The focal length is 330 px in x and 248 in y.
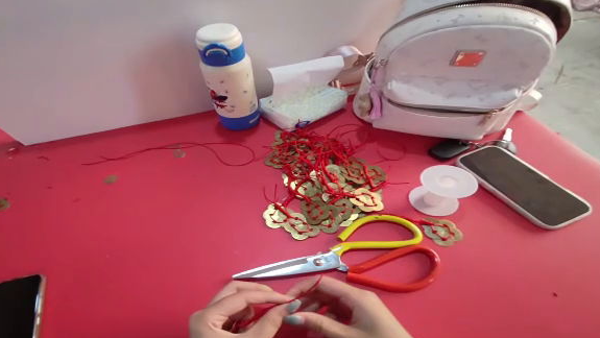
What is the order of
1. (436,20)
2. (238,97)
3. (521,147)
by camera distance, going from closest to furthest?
(436,20)
(238,97)
(521,147)

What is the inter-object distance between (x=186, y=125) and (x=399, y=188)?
384 millimetres

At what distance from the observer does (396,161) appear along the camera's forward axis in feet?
1.724

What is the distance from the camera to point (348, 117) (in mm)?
591

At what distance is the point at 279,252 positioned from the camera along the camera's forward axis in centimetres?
42.2

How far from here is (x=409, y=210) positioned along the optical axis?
0.466 meters

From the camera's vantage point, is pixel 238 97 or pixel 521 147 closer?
pixel 238 97

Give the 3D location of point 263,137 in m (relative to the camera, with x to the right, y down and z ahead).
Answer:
(-0.064, -0.073, 0.563)

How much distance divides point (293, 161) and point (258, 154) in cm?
6.1

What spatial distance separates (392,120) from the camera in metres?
0.520

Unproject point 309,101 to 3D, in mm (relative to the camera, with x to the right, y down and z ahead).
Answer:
(14, -150, 553)

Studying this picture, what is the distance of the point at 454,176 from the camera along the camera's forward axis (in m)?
0.427

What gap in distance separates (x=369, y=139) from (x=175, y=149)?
32.5 centimetres

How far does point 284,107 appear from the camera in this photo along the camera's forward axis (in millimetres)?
536

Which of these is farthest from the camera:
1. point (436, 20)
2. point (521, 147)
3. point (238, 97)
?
point (521, 147)

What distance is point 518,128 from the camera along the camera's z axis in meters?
0.574

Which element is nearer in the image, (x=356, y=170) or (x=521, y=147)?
(x=356, y=170)

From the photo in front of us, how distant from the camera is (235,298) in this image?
0.293 meters

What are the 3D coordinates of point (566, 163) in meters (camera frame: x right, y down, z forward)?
(0.366, -0.013, 0.521)

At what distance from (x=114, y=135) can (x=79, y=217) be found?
0.693ft

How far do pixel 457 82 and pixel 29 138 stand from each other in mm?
718

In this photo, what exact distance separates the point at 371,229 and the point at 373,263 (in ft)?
0.173
